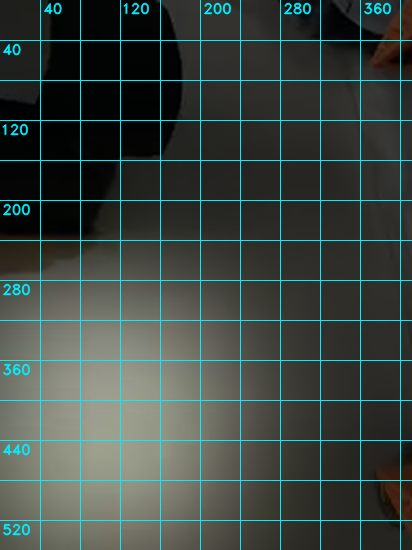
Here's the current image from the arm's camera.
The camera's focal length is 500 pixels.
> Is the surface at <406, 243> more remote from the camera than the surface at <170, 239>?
yep
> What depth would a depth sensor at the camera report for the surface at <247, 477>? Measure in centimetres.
29.5
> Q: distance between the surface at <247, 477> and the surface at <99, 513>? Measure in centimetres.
8.5
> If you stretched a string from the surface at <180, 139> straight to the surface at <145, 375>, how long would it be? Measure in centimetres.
16.3
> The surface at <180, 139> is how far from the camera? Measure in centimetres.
35.1
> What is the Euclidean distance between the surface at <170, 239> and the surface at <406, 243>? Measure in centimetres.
19.8
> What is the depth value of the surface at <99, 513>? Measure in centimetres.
26.1
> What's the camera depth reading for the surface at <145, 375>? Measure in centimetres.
29.2
